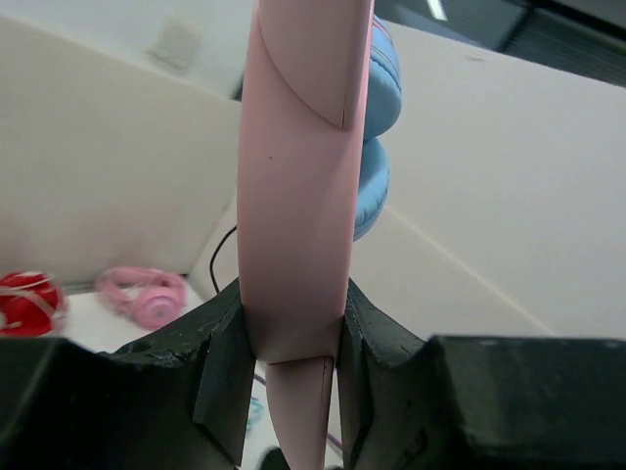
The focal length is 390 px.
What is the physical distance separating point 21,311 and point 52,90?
1.284 feet

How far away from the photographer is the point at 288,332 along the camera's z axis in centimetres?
11.1

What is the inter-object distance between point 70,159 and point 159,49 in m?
0.264

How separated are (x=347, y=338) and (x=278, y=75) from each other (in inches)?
2.54

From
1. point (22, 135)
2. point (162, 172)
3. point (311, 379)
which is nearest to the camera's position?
point (311, 379)

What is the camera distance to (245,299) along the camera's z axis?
0.106 metres

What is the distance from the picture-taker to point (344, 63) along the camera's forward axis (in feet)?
0.275

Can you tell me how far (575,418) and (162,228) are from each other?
1.037 metres

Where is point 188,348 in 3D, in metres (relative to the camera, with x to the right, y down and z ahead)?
(-0.024, 0.021, 0.075)

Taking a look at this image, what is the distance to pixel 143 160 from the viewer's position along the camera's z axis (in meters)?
0.811

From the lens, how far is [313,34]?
0.271 ft

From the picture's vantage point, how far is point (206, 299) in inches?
45.31

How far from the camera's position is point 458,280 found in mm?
771

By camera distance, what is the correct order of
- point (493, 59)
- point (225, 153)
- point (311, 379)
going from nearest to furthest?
point (311, 379) → point (493, 59) → point (225, 153)

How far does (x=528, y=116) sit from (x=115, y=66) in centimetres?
73.8

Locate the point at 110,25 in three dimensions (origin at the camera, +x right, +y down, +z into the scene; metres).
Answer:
(-0.342, -0.358, 0.640)

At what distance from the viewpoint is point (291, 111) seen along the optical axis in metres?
0.088

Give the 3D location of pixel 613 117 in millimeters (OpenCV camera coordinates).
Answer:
(501, -201, 633)

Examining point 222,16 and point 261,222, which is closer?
point 261,222

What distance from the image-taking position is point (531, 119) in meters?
0.696

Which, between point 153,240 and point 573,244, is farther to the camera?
point 153,240

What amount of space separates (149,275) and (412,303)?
0.644 meters

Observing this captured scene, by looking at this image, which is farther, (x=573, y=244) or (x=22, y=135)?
(x=573, y=244)
